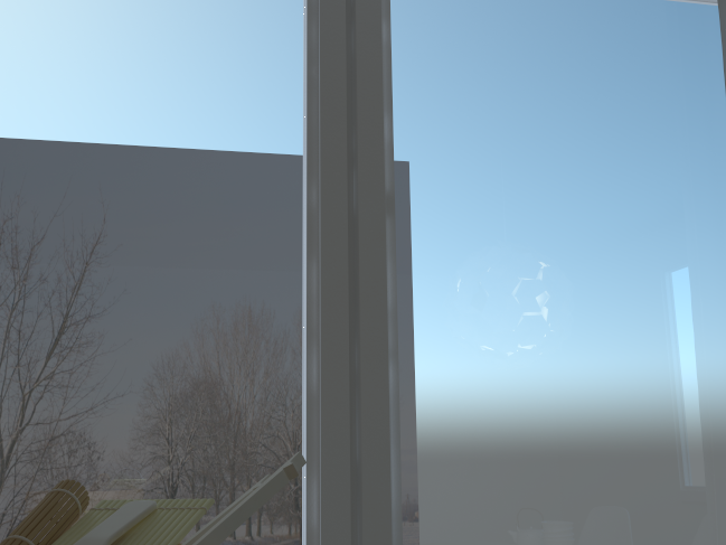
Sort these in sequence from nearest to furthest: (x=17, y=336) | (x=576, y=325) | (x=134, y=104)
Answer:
1. (x=17, y=336)
2. (x=134, y=104)
3. (x=576, y=325)

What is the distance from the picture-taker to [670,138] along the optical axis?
8.34ft

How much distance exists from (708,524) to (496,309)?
2.32 ft

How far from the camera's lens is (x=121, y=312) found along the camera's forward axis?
2140 millimetres

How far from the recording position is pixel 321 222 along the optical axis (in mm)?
2245

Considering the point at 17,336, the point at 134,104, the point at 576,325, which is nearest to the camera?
the point at 17,336

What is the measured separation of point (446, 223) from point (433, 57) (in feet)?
1.39

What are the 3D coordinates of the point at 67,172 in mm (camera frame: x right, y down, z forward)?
(-647, -219, 2168)

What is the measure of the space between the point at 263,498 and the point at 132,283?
1.38 m

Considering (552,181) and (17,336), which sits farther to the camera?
(552,181)

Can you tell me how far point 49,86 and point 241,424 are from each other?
0.86 m

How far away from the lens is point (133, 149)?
2.21 metres

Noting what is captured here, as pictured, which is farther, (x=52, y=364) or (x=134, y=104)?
(x=134, y=104)

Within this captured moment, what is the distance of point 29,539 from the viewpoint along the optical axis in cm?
87

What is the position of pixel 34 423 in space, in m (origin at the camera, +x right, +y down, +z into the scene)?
(-0.67, 0.31, 2.06)

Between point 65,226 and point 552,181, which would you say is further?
point 552,181

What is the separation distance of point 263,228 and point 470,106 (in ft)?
2.00

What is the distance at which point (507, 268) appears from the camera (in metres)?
2.37

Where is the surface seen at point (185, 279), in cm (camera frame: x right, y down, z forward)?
(-39, 1, 218)

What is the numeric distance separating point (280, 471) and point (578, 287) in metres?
1.64

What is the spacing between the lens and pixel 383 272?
2258mm

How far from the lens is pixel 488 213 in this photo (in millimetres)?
2383

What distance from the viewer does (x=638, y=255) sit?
246cm
